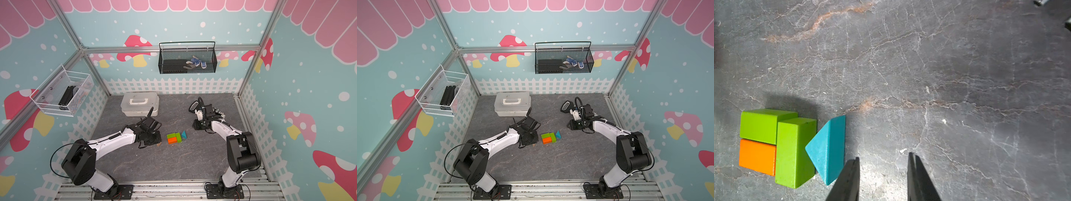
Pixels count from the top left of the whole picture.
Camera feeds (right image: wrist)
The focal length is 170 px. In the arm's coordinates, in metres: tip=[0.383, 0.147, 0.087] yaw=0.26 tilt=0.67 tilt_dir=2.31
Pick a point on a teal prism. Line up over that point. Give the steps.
Teal prism: at (828, 148)
Where the gripper would land: (911, 142)
Offset right in the image ≈ -0.075 m
Offset up in the image ≈ -0.005 m
Image right, in the arm's axes = (cos(yaw), sin(yaw)) = (cos(0.26), sin(0.26)) = (0.966, 0.257)
Image up, in the arm's axes = (-sin(yaw), cos(yaw)) = (-0.257, 0.966)
Move = offset right * image right + offset up * image up = -0.075 * (0.966, 0.257) + (-0.005) * (-0.257, 0.966) = (-0.071, -0.024) m
New position = tip + move = (0.383, 0.147) + (-0.071, -0.024) = (0.312, 0.123) m
Length of the move = sqrt((-0.071)^2 + (-0.024)^2) = 0.075 m
Lined up before the move (within 0.02 m)? 0.075 >= 0.02, so no
